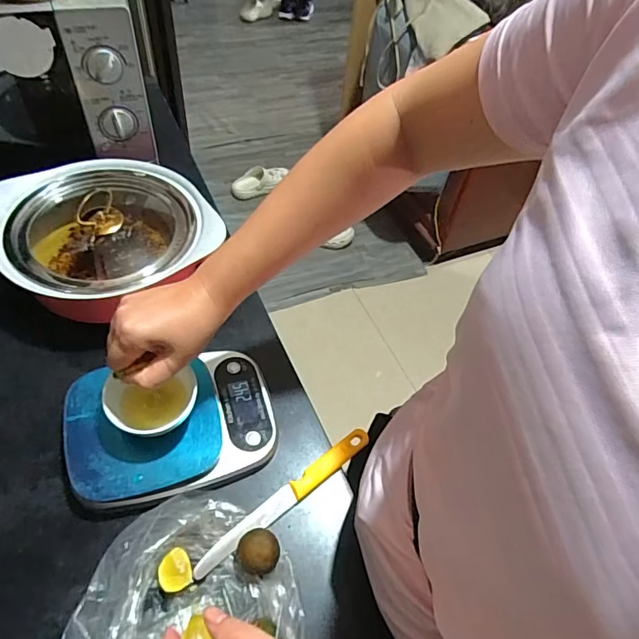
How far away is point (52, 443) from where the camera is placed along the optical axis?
494 mm

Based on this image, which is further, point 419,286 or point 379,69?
point 419,286

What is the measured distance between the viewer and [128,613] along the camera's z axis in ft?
1.306

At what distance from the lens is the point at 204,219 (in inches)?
23.87

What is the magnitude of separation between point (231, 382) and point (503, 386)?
0.372 m

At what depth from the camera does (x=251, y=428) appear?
50.9 centimetres

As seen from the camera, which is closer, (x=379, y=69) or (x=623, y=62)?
(x=623, y=62)

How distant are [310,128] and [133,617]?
2.327 m

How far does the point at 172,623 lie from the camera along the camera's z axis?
1.333ft

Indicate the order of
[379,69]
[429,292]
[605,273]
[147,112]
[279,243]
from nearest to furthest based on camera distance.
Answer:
[605,273] → [279,243] → [147,112] → [379,69] → [429,292]

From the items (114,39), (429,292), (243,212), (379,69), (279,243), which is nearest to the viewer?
(279,243)

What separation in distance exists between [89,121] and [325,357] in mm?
1003

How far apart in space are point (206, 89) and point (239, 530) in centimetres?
259.5

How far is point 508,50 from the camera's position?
282 mm

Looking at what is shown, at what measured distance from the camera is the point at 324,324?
1628mm

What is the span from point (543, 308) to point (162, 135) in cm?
79.2

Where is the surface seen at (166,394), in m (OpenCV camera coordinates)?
(-0.150, 0.074, 0.477)

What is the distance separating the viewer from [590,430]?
18.0 centimetres

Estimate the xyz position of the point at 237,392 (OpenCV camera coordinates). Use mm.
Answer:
(-90, 81, 535)

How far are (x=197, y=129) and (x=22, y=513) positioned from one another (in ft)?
7.103

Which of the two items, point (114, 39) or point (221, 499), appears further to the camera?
point (114, 39)

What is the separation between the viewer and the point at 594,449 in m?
0.177

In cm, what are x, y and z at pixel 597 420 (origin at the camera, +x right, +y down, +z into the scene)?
(10.2, 3.7, 17.9)
